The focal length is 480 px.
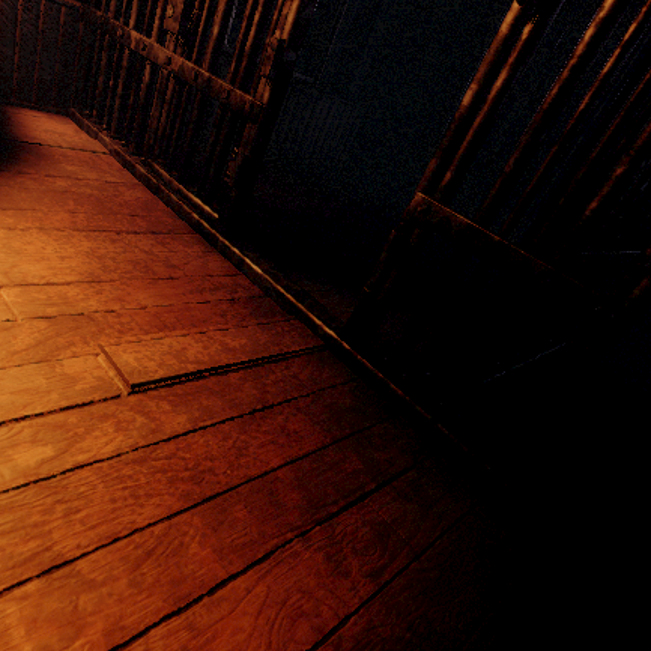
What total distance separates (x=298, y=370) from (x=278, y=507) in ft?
2.61

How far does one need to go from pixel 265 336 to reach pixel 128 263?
2.66ft

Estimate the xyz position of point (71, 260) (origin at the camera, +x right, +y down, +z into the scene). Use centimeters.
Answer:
(-122, -31, 218)

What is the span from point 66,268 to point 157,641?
167 centimetres

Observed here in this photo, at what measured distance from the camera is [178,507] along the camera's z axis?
1.34m

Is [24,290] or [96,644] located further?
[24,290]

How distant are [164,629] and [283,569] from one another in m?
0.37

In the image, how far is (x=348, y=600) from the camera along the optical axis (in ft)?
4.40

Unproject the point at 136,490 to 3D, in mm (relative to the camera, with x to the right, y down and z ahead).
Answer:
(-555, 480, 1323)

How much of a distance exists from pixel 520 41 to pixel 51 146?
3.04 metres

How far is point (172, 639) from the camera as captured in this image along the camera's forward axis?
1.05 m

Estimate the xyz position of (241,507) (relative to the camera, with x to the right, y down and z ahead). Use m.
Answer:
(-0.27, 0.56, 1.44)

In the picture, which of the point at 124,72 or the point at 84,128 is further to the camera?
the point at 84,128

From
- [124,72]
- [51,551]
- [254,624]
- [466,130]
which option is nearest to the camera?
[51,551]

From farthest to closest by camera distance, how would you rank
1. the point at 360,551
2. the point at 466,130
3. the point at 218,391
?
the point at 466,130 → the point at 218,391 → the point at 360,551

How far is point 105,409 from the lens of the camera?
1.52m

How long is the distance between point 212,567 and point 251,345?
3.59ft

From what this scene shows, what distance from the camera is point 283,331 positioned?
241 centimetres

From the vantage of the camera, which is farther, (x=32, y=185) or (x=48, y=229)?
(x=32, y=185)

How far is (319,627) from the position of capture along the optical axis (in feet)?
4.06

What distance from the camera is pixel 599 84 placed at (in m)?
1.74

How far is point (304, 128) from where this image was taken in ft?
20.2

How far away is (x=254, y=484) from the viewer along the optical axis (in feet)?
5.04
